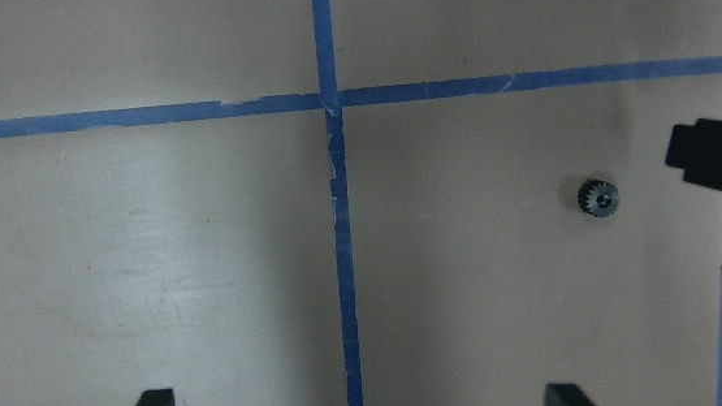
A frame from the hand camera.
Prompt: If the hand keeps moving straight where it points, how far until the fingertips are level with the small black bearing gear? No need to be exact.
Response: Approx. 21 cm

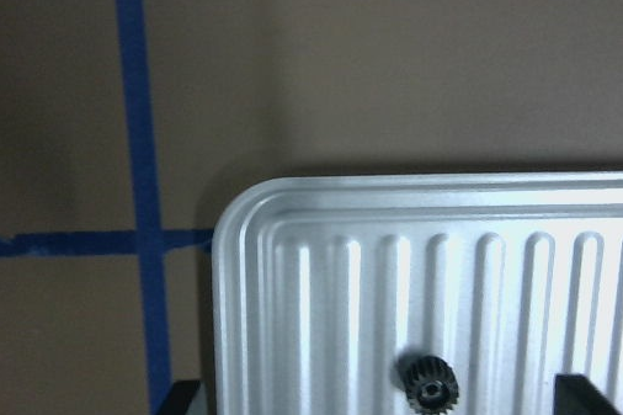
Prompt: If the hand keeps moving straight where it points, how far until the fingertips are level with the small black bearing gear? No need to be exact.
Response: Approx. 7 cm

